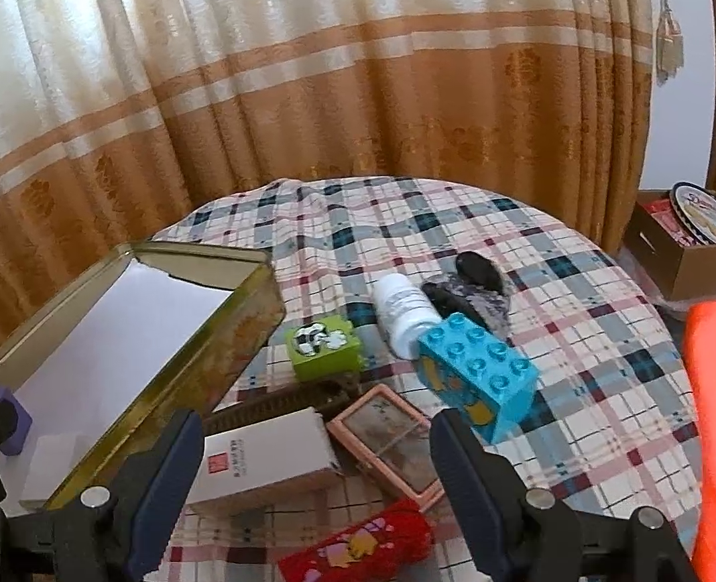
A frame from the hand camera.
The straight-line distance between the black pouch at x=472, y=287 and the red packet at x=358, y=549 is 0.178 m.
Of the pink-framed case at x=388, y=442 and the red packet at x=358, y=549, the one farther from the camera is the pink-framed case.
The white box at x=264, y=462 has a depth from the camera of 0.187 m.
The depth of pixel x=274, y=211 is 0.444 m.
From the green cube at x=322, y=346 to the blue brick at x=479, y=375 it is 0.093 m.
